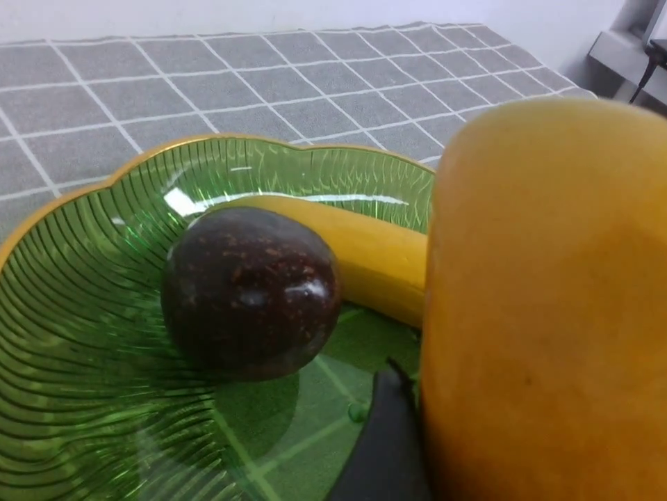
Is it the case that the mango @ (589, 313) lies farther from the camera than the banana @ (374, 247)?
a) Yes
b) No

b) No

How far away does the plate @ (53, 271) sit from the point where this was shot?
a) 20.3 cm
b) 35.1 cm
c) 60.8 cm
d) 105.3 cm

a) 20.3 cm

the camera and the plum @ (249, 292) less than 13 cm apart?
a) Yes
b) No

b) No

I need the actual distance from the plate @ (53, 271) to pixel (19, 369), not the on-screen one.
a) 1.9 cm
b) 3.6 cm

b) 3.6 cm

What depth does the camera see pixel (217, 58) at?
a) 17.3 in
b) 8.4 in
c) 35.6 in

a) 17.3 in

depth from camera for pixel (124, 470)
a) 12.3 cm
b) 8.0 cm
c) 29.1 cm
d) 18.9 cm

d) 18.9 cm

